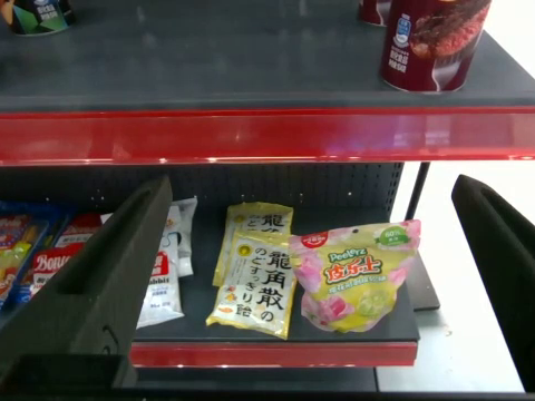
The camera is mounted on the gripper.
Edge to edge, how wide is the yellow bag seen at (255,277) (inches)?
4.6 in wide.
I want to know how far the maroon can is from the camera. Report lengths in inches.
About 9.7 in.
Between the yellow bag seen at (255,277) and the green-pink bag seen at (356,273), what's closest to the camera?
The green-pink bag sits closer.
